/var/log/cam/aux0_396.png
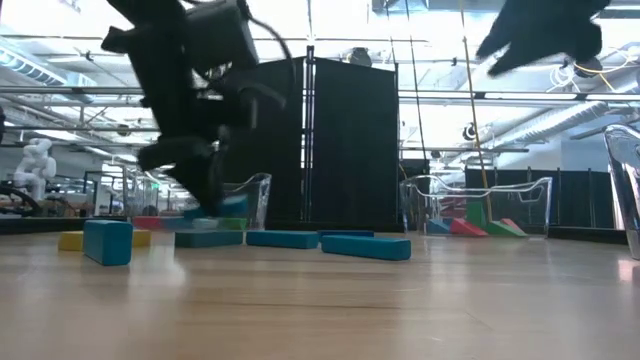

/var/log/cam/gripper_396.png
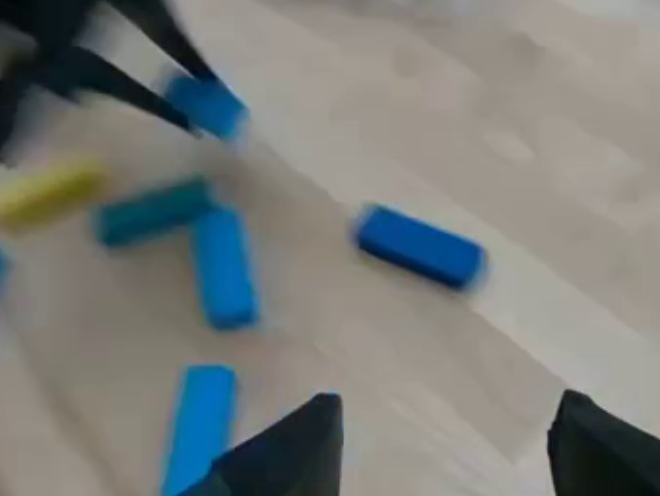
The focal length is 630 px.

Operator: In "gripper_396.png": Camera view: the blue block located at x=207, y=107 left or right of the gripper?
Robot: Left, I think.
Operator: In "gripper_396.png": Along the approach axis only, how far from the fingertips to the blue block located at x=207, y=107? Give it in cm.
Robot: Roughly 28.8cm.
